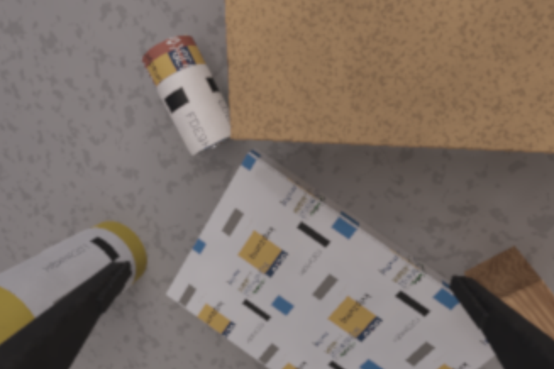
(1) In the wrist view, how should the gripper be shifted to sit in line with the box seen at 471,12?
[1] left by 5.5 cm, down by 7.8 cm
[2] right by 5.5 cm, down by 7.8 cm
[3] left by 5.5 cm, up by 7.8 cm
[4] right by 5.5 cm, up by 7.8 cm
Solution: [4]
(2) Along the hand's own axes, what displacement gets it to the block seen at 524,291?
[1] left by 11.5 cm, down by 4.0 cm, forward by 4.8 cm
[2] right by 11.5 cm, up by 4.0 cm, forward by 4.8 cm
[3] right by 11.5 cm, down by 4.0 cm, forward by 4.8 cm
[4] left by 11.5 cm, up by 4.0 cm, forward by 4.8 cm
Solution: [3]
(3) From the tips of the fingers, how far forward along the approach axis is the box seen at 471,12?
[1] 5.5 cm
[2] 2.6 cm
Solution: [2]
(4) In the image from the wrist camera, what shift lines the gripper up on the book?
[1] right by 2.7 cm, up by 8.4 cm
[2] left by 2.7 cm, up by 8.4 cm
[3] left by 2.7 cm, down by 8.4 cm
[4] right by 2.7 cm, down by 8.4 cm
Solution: [4]
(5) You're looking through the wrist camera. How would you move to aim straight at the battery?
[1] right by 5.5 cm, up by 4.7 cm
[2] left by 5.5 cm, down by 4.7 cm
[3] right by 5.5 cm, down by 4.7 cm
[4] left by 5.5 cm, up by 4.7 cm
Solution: [4]
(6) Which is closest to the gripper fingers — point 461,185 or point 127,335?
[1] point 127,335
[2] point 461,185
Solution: [2]
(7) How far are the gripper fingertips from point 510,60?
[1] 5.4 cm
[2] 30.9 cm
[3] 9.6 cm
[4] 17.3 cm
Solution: [3]
